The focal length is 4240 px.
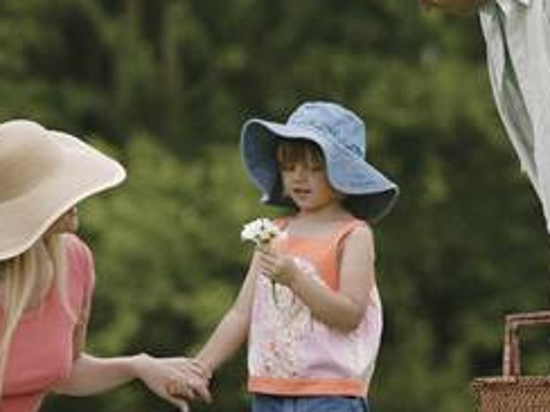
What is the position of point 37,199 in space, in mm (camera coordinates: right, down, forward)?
(-666, -19, 11903)

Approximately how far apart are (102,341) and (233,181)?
2.08 metres

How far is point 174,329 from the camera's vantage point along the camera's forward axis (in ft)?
125

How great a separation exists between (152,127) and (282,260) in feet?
95.3

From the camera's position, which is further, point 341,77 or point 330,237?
point 341,77

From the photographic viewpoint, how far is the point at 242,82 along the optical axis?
137 feet

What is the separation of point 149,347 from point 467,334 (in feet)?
16.1

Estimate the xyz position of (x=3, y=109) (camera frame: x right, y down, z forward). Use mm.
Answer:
(-2512, -896, 39331)

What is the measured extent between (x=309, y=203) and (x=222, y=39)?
2910 cm

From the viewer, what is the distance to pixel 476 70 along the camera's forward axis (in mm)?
39701

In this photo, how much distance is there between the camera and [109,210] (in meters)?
37.0

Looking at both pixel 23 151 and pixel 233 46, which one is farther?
pixel 233 46

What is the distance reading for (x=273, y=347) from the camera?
12.7 m

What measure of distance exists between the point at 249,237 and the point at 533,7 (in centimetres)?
102

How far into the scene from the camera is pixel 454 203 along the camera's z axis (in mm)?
42191

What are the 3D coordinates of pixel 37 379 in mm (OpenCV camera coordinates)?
(-677, 495, 12101)

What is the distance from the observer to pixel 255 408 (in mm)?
12741

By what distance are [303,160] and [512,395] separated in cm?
178

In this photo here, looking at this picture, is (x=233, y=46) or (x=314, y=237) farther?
(x=233, y=46)

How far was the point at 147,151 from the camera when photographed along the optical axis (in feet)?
124

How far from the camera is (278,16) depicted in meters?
41.9
